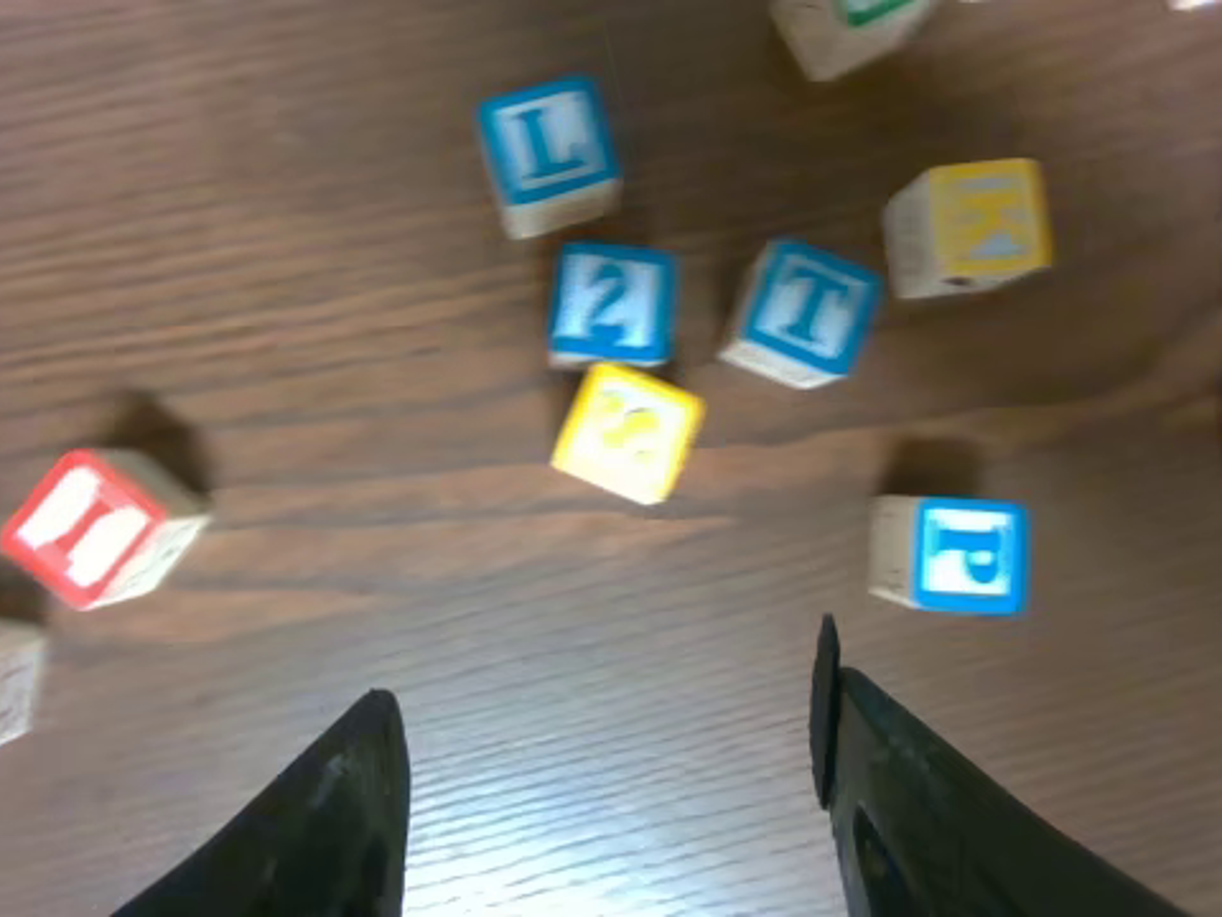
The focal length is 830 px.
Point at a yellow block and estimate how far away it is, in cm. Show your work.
Position in the image: (991, 220)
Edge pixels: (983, 164), (997, 275)
Size in pixels = sqrt((997 - 983)^2 + (275 - 164)^2) = 112 px
True size ≈ 3.1 cm
Distance from the camera = focal length * true size / size in pixels = 830 * 3.1 / 112 = 23.0 cm
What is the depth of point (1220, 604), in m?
0.26
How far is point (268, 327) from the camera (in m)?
0.24
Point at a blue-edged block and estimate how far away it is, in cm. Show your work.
Position in the image: (612, 327)
Edge pixels: (553, 304), (673, 304)
Size in pixels = 673 - 553 = 120 px
True size ≈ 3.2 cm
Distance from the camera = focal length * true size / size in pixels = 830 * 3.2 / 120 = 22.1 cm
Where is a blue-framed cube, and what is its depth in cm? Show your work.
Position in the image: (810, 304)
Edge pixels: (745, 295), (864, 340)
Size in pixels = sqrt((864 - 745)^2 + (340 - 295)^2) = 127 px
True size ≈ 3.4 cm
Distance from the camera = focal length * true size / size in pixels = 830 * 3.4 / 127 = 22.2 cm
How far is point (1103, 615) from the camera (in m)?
0.25
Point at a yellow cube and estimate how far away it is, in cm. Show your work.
Position in the image: (635, 416)
Edge pixels: (574, 409), (686, 457)
Size in pixels = sqrt((686 - 574)^2 + (457 - 409)^2) = 122 px
True size ≈ 3.2 cm
Distance from the camera = focal length * true size / size in pixels = 830 * 3.2 / 122 = 21.8 cm
